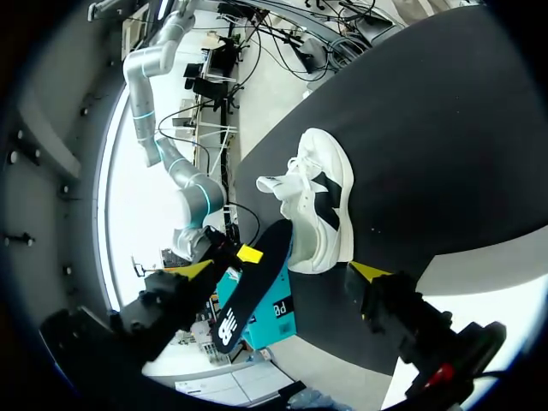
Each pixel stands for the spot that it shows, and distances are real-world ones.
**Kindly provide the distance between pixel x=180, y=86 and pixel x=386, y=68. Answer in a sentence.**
Measured in 3D, the distance from pixel x=180, y=86 to pixel x=386, y=68 is 4.61 m.

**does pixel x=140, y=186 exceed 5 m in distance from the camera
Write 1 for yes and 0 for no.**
0

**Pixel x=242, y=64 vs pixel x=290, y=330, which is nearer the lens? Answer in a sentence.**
Depth-wise, of pixel x=242, y=64 and pixel x=290, y=330, the nearer is pixel x=290, y=330.

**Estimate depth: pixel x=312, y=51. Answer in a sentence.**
Looking through the camera, pixel x=312, y=51 is about 0.93 m away.

